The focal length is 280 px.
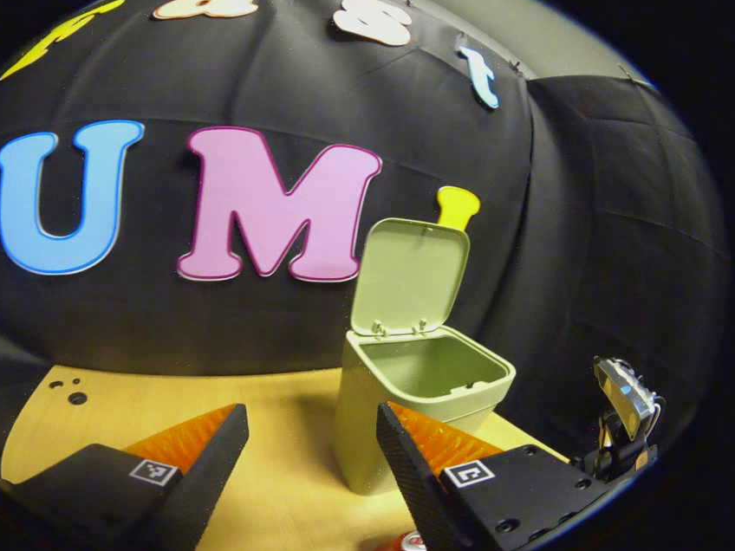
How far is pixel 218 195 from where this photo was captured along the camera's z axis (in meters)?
0.390

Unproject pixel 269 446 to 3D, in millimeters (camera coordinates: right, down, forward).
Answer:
(-157, 350, 386)

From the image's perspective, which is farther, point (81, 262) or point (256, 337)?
point (256, 337)

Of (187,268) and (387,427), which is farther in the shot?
(187,268)

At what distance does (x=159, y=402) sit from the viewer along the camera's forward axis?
40.2 cm

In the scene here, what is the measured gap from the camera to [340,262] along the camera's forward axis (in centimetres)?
55.0

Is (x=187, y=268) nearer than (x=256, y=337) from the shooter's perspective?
Yes

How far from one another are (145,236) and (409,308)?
1.518 ft

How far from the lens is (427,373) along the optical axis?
501 mm

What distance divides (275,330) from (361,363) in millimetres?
287

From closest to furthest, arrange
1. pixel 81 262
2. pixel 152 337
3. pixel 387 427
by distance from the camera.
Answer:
pixel 387 427
pixel 81 262
pixel 152 337

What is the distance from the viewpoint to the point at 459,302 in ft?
2.700

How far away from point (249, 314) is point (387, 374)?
0.302 m

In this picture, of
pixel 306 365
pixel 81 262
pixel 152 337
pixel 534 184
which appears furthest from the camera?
pixel 534 184

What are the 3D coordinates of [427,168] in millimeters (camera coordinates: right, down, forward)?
(149, -277, 591)

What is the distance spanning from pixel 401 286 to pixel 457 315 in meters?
0.490

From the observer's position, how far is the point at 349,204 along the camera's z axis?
51.9cm

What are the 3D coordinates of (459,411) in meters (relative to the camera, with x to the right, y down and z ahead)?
(0.117, 0.175, 0.278)

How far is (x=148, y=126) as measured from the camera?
27.6 centimetres

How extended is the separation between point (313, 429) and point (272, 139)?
62.0 cm

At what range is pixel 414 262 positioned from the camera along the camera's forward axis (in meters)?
0.423

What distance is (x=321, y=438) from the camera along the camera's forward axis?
17.44 inches

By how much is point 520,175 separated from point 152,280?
109.8 cm
